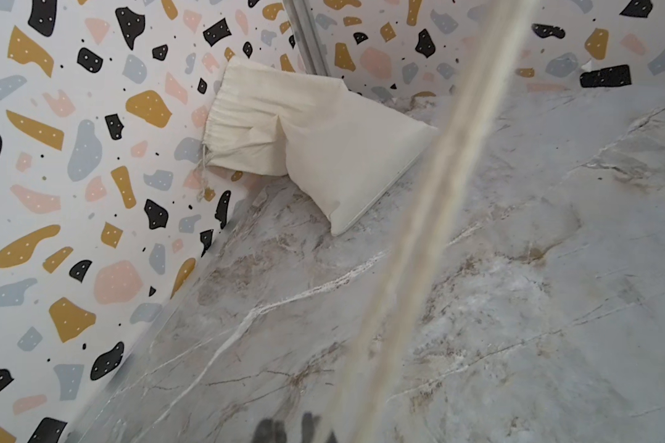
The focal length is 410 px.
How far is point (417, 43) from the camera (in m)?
0.67
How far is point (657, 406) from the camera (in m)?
0.28
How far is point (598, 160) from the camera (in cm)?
44.8
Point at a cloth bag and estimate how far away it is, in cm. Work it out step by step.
Pixel: (288, 121)
Edges: (217, 95), (390, 185)
Size in pixels = sqrt((390 - 217)^2 + (185 - 95)^2) = 195 px
Physical size: about 27.0 cm
Distance = focal length * physical size / size in pixels = 410 * 27.0 / 195 = 56.8 cm
